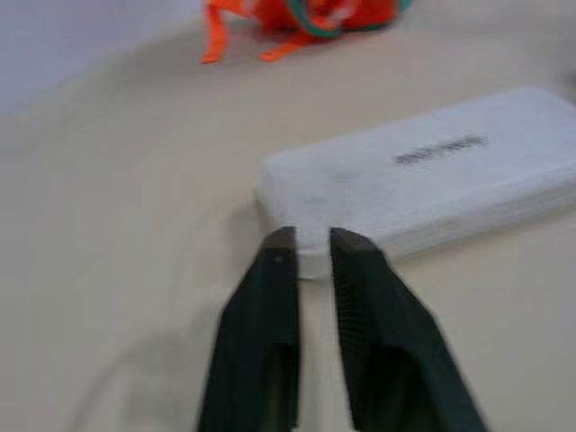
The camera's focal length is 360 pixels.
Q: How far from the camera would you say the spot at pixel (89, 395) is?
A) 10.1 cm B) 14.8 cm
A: B
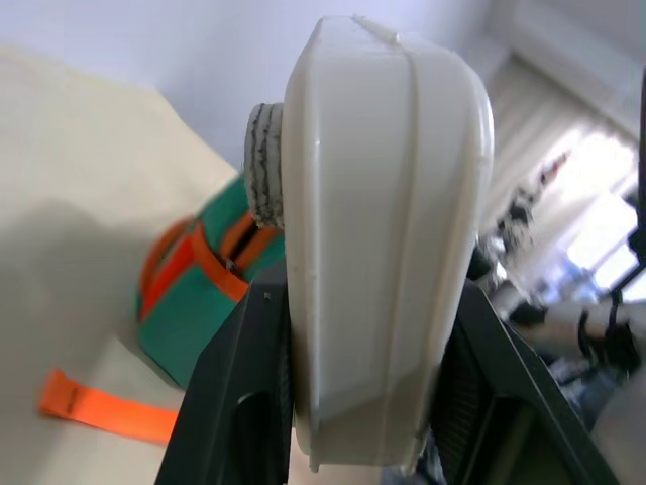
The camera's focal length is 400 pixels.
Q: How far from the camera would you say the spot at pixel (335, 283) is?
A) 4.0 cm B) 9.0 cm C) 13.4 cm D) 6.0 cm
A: D
